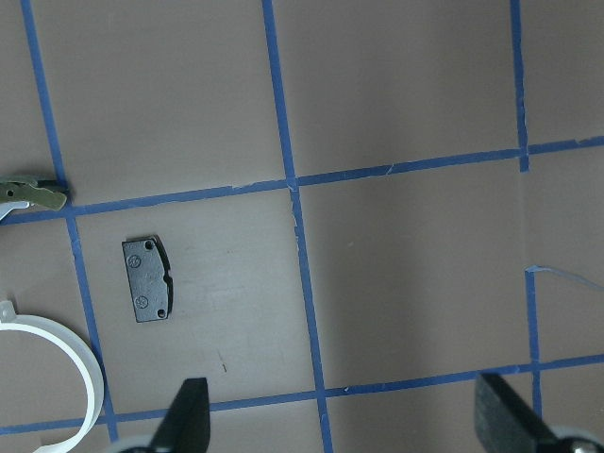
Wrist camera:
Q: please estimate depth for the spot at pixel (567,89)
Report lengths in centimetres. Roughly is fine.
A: The spot at pixel (567,89) sits about 44 centimetres away.
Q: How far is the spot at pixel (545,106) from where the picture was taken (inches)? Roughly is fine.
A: I'd say 18 inches.
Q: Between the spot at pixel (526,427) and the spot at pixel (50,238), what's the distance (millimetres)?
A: Somewhere around 487 millimetres.
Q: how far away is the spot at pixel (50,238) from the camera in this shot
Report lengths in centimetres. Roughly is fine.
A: About 47 centimetres.
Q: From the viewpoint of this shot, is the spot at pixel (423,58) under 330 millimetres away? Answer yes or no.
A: no
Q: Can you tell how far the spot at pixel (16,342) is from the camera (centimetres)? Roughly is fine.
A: Roughly 48 centimetres from the viewpoint.
